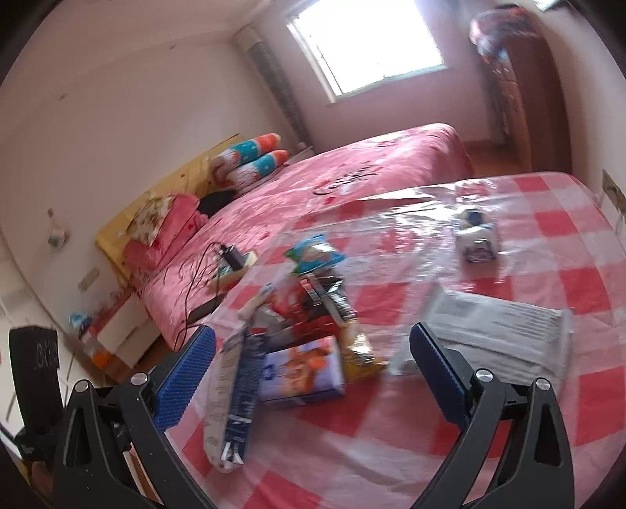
the point at (265, 325) depth (centimetres):
25
the point at (248, 63) distance from lens (centimetres):
234
depth reading for the point at (334, 368) (centimetres):
18
the point at (427, 413) to the point at (202, 111) dist (centimetres):
291
sensor-to-point at (202, 111) distance (centimetres):
206
Euclidean the point at (214, 101)–the point at (248, 63) (centimetres):
88
